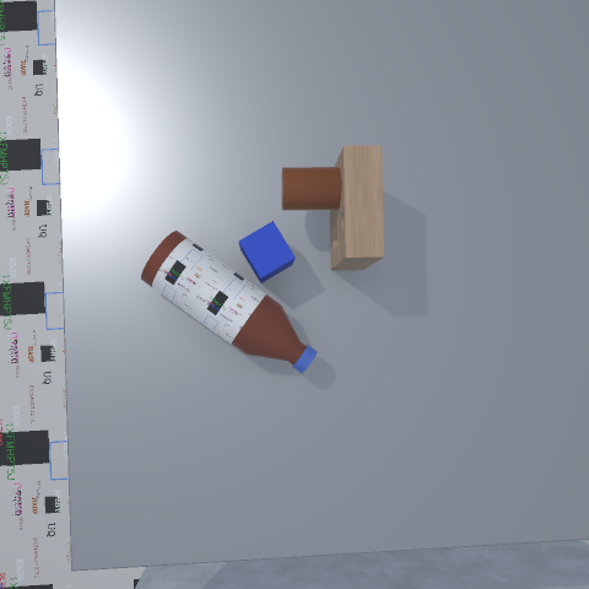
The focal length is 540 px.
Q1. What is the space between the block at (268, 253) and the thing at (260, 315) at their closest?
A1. Roughly 0.8 cm.

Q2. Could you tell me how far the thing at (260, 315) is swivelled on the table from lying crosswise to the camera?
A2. Roughly 35°.

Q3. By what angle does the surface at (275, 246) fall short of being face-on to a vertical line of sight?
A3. Roughly 0°.

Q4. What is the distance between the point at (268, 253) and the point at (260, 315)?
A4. Roughly 6.7 cm.

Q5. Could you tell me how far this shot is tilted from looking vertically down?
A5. Roughly 5°.

